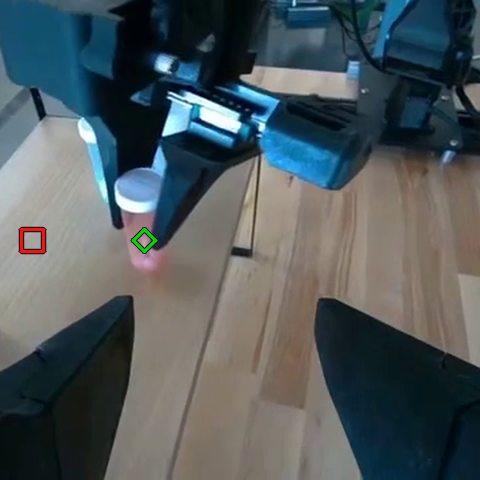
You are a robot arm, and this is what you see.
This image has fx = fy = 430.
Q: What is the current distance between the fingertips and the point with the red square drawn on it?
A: 22 cm
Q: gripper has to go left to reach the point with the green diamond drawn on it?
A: yes
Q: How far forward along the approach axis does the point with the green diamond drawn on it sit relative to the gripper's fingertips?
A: 14 cm
